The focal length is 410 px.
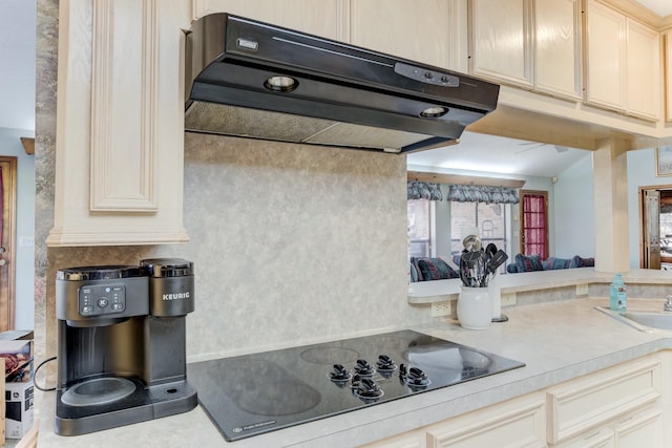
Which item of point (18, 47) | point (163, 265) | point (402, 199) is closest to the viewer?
point (163, 265)

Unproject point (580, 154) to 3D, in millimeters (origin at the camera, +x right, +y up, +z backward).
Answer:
(5202, 1477, -8773)

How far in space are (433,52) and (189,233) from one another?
1.00 metres

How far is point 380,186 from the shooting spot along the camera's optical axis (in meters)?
1.69

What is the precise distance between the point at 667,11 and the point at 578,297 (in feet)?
5.19

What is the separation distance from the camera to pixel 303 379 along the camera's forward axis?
1.14 m

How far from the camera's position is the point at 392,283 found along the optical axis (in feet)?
5.57

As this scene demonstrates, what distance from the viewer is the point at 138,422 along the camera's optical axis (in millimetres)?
872

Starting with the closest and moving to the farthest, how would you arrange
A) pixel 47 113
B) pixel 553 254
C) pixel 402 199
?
pixel 47 113
pixel 402 199
pixel 553 254

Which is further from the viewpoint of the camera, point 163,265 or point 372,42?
point 372,42

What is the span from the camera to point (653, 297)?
2.40m

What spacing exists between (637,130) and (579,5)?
0.72 meters

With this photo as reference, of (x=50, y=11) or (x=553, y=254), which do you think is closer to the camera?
(x=50, y=11)

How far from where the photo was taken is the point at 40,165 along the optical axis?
43.3 inches

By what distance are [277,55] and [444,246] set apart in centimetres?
746

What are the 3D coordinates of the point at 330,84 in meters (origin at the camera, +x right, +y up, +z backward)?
(-0.01, 0.36, -1.06)

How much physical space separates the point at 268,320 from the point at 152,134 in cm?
74

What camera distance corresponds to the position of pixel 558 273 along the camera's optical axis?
2609 mm

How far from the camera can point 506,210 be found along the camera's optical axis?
28.9 feet

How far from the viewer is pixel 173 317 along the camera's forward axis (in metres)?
0.96

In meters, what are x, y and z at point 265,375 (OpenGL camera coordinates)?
(-0.20, -0.43, -1.17)

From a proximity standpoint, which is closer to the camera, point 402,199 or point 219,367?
point 219,367

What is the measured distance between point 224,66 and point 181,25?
206 millimetres
